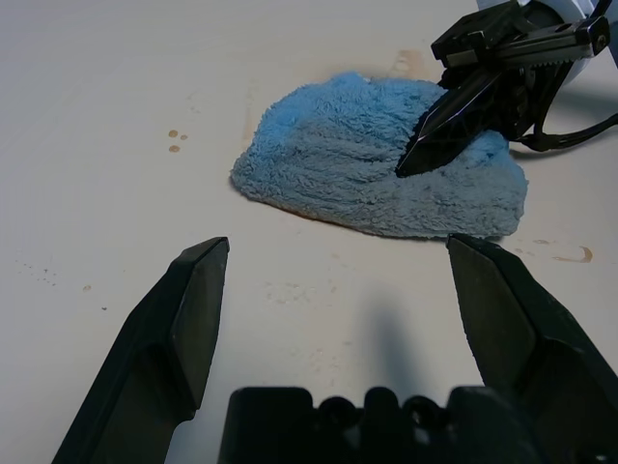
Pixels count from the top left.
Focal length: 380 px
Compute the depth of the surface at (369, 171) in camera coordinates. Give it in mm. Tell me briefly.

About 200 millimetres from the camera.

Would the surface at (335, 377) be more than 70 millimetres from the camera in this shot?

yes

Need depth of the surface at (315, 322) from the camera. Give it in mm. Tell me briefly.

Its depth is about 175 millimetres.

Is the surface at (134, 401) located more distant from the camera compared to the surface at (338, 149)?

no

Check which of the surface at (248, 405) and the surface at (470, 259) is farther from the camera. Tell me briefly.

Probably the surface at (470, 259).

